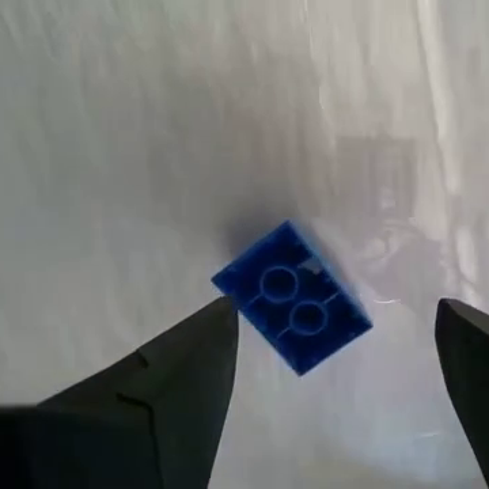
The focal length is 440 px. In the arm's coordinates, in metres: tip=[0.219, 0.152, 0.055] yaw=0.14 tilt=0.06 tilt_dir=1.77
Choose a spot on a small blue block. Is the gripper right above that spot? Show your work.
Small blue block: at (291, 298)
Going straight down, the gripper lands at: (330, 273)
Error right in the image: about -0.012 m
Error up in the image: about -0.007 m
Image right, in the arm's axes = (cos(yaw), sin(yaw)) = (cos(0.14), sin(0.14)) = (0.990, 0.140)
Image up, in the arm's axes = (-sin(yaw), cos(yaw)) = (-0.140, 0.990)
Move = error right * image right + error up * image up = -0.012 * (0.990, 0.140) + (-0.007) * (-0.140, 0.990) = (-0.011, -0.009) m
Target = tip + move = (0.219, 0.152) + (-0.011, -0.009) = (0.208, 0.143) m
Length of the move = sqrt((-0.011)^2 + (-0.009)^2) = 0.014 m
Lined up (within 0.02 m)? 0.014 < 0.02, so yes
